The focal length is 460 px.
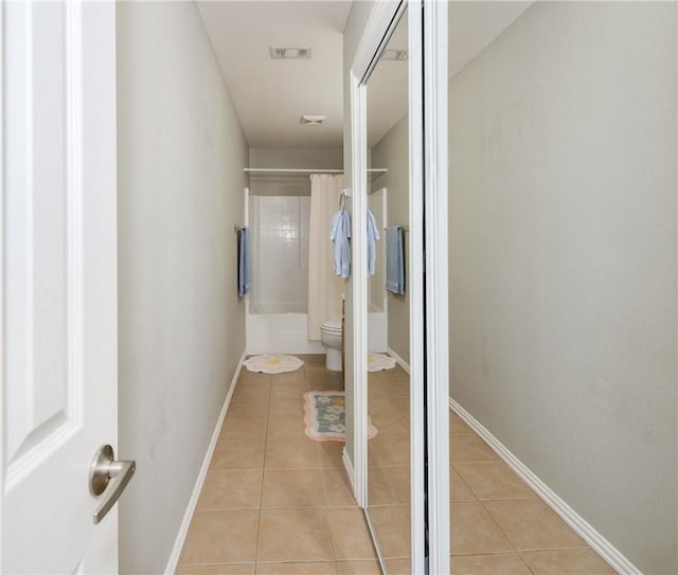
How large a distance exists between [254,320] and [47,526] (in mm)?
4757

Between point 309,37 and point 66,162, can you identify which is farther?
point 309,37

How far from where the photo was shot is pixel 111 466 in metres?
0.69

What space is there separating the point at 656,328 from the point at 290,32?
2727mm

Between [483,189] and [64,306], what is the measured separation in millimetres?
731

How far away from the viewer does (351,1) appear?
2328 millimetres

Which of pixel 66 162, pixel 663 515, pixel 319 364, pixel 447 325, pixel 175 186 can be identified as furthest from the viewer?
pixel 319 364

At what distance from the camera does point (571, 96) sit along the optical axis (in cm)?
61

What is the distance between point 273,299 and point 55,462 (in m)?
5.37

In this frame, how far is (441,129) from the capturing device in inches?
42.2

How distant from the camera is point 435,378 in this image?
44.7 inches

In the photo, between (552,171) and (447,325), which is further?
(447,325)

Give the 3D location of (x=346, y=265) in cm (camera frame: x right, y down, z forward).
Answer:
(4, -12, 246)

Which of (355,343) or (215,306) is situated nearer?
(355,343)

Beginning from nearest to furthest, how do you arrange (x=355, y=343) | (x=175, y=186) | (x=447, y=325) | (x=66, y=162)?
(x=66, y=162), (x=447, y=325), (x=175, y=186), (x=355, y=343)

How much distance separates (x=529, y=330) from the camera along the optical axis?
751 mm

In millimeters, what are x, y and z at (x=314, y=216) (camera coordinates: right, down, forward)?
(-273, -777, 5008)

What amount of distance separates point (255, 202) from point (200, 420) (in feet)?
12.6

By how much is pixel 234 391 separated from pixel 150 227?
267cm

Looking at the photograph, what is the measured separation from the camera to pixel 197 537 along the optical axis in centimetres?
189

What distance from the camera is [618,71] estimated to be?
0.52 m

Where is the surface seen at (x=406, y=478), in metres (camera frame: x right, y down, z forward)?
(0.21, 0.61, 1.45)

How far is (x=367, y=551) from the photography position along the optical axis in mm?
1812
